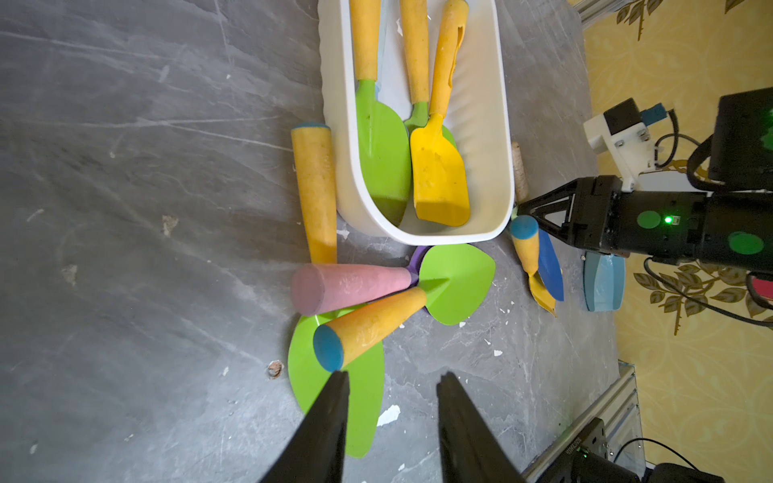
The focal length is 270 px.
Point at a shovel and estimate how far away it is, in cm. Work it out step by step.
Position in the image: (441, 198)
Edges: (439, 34), (440, 223)
Span in the image = √((440 - 439)² + (223 - 34)²) = 189 px
True span ≈ 17.0 cm
Distance = focal length × true span / span in the image = 270 × 17.0 / 189 = 24.3 cm
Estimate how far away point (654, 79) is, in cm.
53.8
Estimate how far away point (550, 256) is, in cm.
36.4
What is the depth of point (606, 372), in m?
0.49
